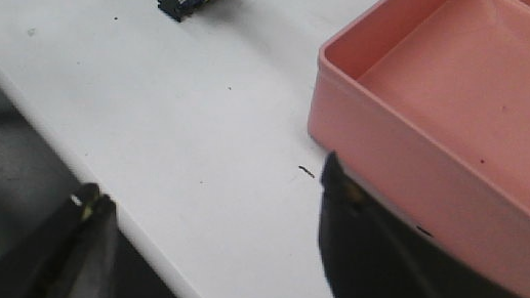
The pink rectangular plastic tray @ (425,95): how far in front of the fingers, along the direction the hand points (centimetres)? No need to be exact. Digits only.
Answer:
33
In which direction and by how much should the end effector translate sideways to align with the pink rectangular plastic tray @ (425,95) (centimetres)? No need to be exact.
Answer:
19 right
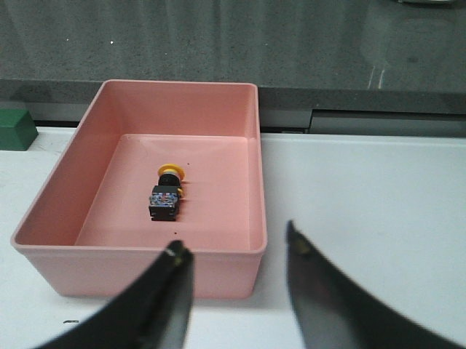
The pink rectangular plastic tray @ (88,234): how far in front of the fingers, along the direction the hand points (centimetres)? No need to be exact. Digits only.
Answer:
30
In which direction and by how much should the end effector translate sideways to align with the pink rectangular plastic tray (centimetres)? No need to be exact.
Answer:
19 left
